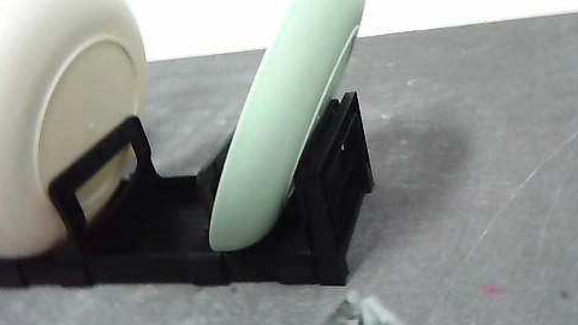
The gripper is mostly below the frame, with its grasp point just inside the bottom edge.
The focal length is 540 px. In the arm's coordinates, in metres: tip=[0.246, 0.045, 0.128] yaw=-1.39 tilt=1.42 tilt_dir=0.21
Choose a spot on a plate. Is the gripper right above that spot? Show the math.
Plate: pixel (302, 67)
Where the gripper would land: below the picture
Error right in the picture ≈ -0.024 m
Error up in the picture ≈ 0.142 m
Picture right, in the arm's axes = (cos(yaw), sin(yaw)) = (cos(-1.39), sin(-1.39)) = (0.180, -0.984)
Picture up, in the arm's axes = (-sin(yaw), cos(yaw)) = (0.984, 0.180)
Move = error right · picture right + error up · picture up = -0.024 · (0.180, -0.984) + 0.142 · (0.984, 0.180) = (0.135, 0.049) m
Goal = tip + move = (0.246, 0.045) + (0.135, 0.049) = (0.381, 0.094) m
Length of the move = √(0.135² + 0.049²) = 0.144 m
Lined up (within 0.02 m)? 0.144 ≥ 0.02, so no
